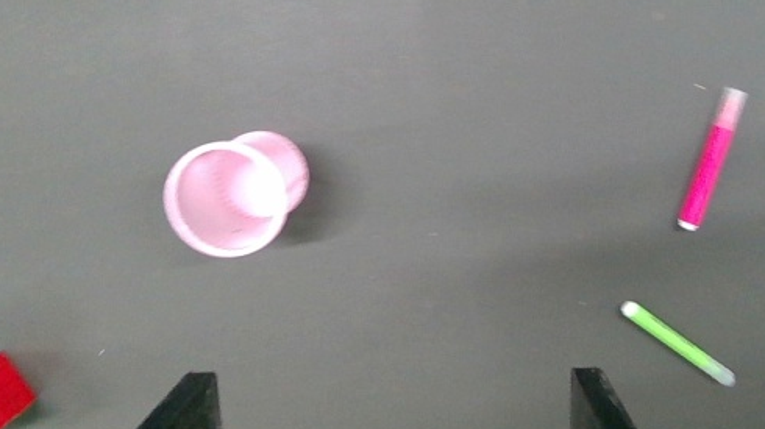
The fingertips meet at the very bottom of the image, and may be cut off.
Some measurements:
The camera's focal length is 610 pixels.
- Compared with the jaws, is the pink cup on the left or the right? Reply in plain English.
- I'm going with left.
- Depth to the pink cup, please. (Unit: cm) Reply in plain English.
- 55.3 cm or so.
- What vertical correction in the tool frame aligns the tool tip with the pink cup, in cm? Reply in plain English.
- You need 1.9 cm up.
